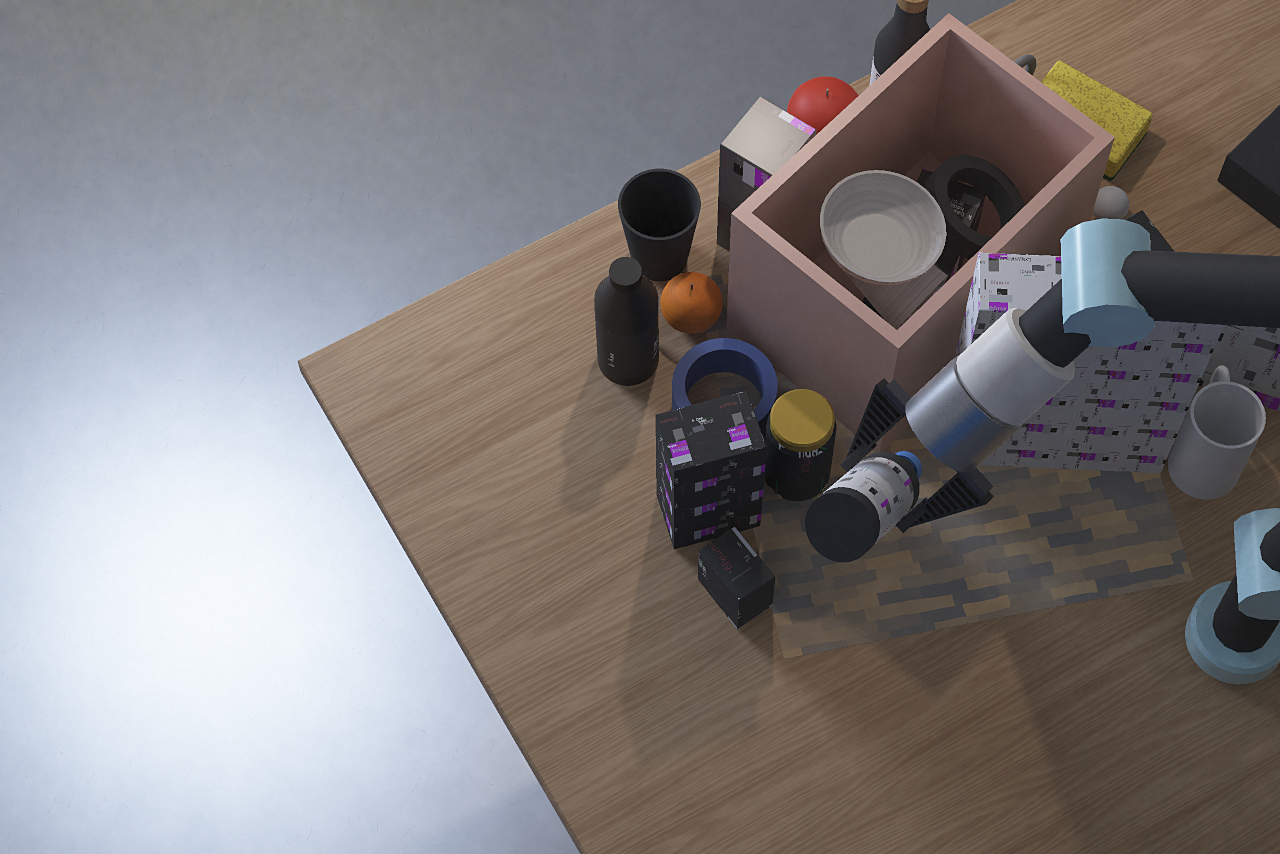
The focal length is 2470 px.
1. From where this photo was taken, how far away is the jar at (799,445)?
7.3 ft
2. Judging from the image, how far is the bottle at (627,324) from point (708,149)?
4.5 ft
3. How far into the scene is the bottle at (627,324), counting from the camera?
7.5 ft
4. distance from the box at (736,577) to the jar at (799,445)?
0.4 ft
